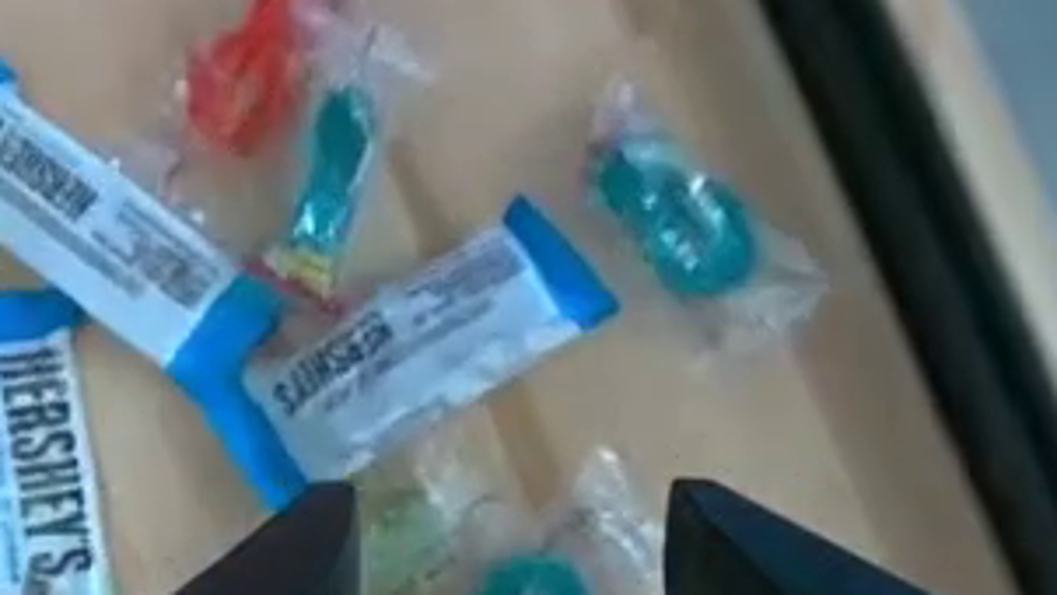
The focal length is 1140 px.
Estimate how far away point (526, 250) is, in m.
0.252
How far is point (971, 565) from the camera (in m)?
0.263
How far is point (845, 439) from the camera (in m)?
0.265
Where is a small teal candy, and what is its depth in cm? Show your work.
Pixel: (684, 215)
Endpoints: (629, 142), (734, 287)
Size in the image = sqrt((734 - 629)**2 + (287 - 142)**2) = 179 px
Actual size ~ 4.1 cm
Depth = focal length * actual size / size in the image = 1140 * 4.1 / 179 = 26.1 cm
